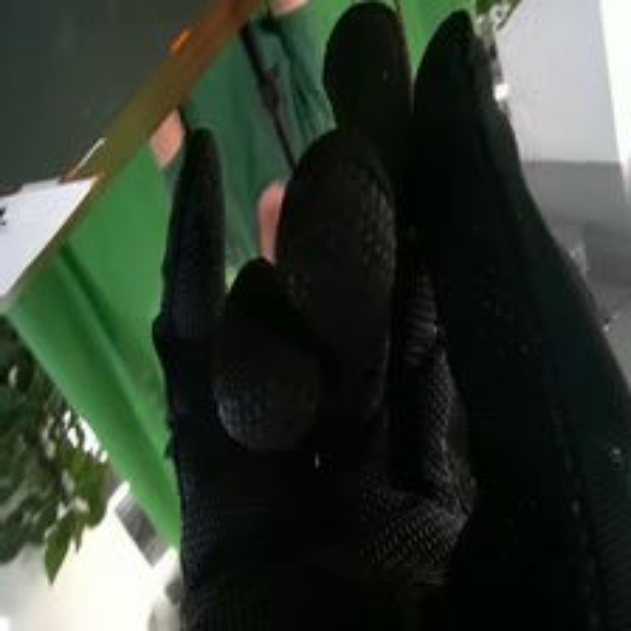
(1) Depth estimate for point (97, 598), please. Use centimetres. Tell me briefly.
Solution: The estimated depth of point (97, 598) from the camera is 236 centimetres.
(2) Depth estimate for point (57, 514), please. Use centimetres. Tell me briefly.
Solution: The estimated depth of point (57, 514) from the camera is 213 centimetres.
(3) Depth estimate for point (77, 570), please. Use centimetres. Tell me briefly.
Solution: The estimated depth of point (77, 570) from the camera is 228 centimetres.
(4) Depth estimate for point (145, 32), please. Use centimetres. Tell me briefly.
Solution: The estimated depth of point (145, 32) from the camera is 21 centimetres.
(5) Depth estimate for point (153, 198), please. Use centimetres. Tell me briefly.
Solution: The estimated depth of point (153, 198) from the camera is 100 centimetres.
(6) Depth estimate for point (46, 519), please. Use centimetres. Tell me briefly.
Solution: The estimated depth of point (46, 519) from the camera is 207 centimetres.
